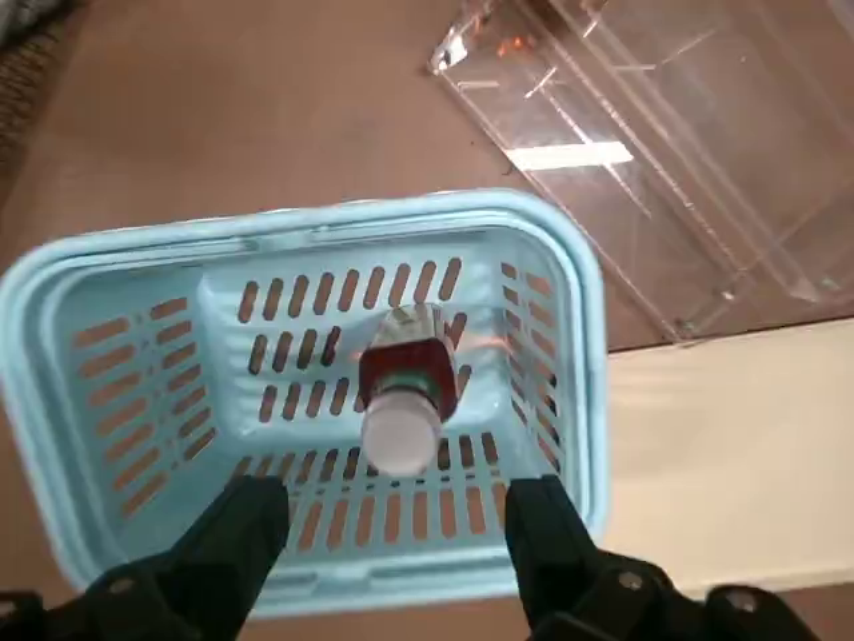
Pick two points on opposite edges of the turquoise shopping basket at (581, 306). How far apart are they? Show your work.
True size ≈ 32.2 cm
Opposite edges: (16, 440), (607, 381)
Size in the image = √((607 - 16)² + (440 - 381)²) = 594 px
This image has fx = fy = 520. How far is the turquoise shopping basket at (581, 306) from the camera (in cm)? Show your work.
Distance from the camera = focal length · true size / size in the image = 520 · 32.2 / 594 = 28.2 cm
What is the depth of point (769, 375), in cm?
45.9
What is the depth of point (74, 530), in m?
0.296
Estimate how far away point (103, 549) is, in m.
0.310
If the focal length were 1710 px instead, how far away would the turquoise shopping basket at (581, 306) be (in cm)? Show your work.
Distance from the camera = focal length · true size / size in the image = 1710 · 32.2 / 594 = 92.7 cm
